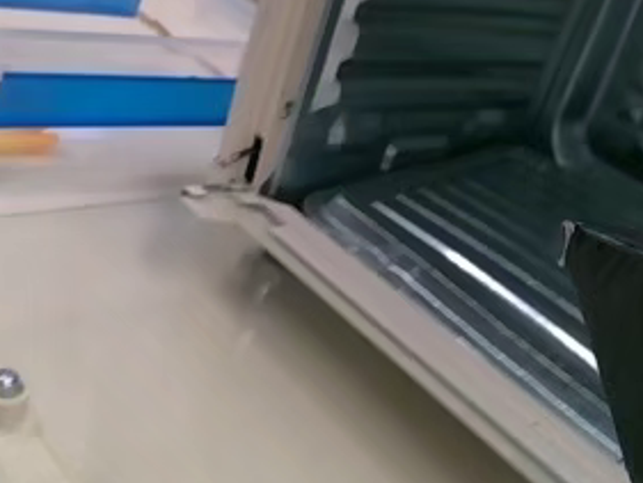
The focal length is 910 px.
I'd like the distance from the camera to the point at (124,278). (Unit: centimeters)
32.5 centimeters
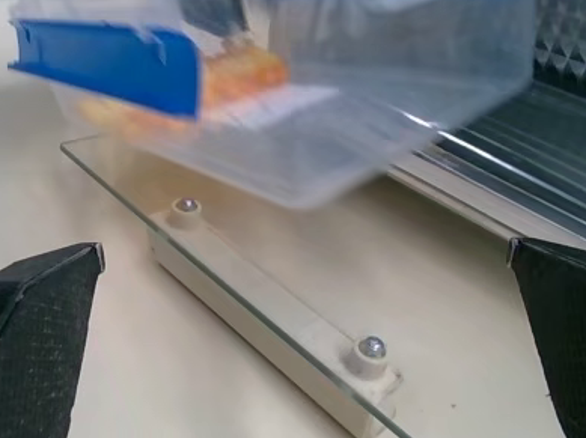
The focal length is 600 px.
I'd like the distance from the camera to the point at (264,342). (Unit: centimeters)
22.4 centimeters
